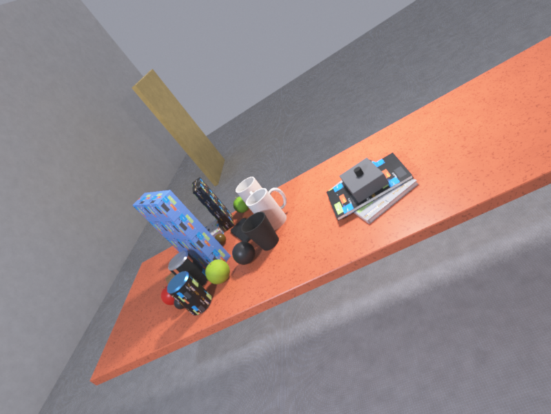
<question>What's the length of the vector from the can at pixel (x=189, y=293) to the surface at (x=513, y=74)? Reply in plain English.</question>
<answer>I get 1.061 m.</answer>
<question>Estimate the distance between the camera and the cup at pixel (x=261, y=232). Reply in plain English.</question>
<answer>The depth is 1.086 m.</answer>
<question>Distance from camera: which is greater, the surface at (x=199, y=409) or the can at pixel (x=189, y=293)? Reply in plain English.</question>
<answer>Farther: the surface at (x=199, y=409)</answer>
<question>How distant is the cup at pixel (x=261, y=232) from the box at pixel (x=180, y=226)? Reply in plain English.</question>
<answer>Straight line: 0.235 m.</answer>
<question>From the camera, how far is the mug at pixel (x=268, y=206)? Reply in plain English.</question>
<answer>Roughly 1.155 m from the viewpoint.</answer>
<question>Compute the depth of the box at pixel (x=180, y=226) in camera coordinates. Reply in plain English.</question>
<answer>1.119 m, roughly.</answer>
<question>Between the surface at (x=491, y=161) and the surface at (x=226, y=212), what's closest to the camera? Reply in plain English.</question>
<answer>Pretty sure it's the surface at (x=491, y=161).</answer>
